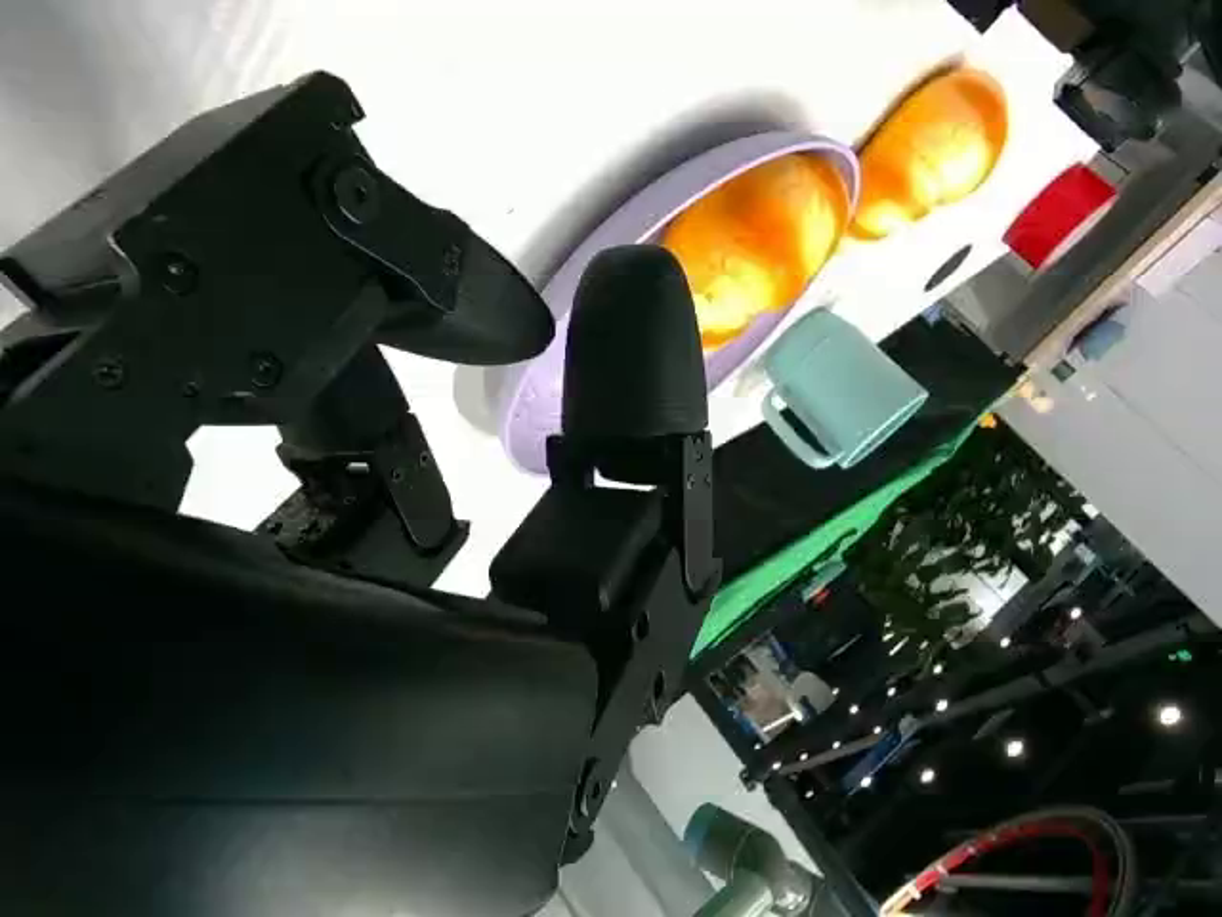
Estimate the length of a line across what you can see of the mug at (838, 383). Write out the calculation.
Real size ≈ 9.2 cm
Opposite edges: (782, 440), (877, 345)
Apparent size = √((877 - 782)² + (440 - 345)²) = 134 px
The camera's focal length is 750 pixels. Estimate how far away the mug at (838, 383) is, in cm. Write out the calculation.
Distance = focal length × real size / apparent size = 750 × 9.2 / 134 = 51.5 cm
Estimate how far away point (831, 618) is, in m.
3.814
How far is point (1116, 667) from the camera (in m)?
3.911
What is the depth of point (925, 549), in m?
3.791
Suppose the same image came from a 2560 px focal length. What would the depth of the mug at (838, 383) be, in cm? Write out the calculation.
Distance = focal length × real size / apparent size = 2560 × 9.2 / 134 = 175.8 cm
